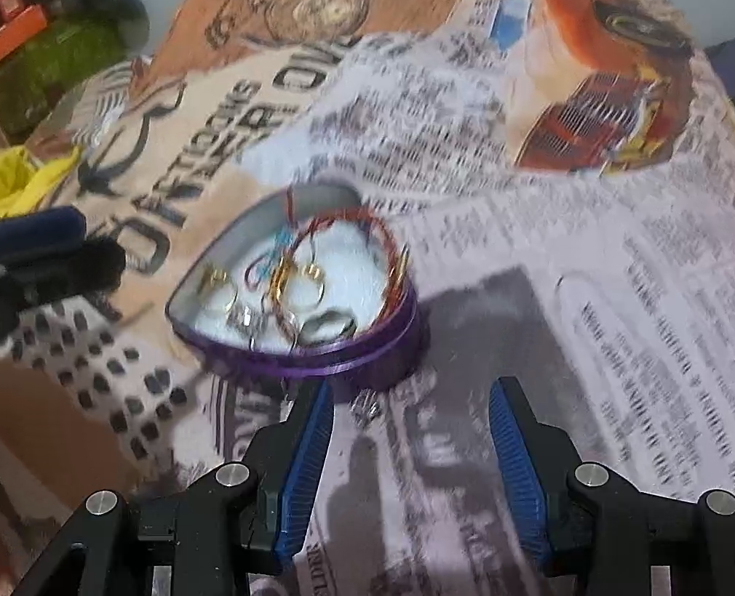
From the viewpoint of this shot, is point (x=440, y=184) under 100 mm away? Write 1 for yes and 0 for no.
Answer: 0
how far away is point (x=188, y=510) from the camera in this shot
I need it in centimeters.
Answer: 7.1 cm.
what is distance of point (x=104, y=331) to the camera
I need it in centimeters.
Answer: 20.1 cm.
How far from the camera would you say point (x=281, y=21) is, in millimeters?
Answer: 471 mm.
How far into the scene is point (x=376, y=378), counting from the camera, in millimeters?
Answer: 163 mm.
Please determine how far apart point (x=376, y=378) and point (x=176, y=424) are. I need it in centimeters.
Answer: 8.8 cm.
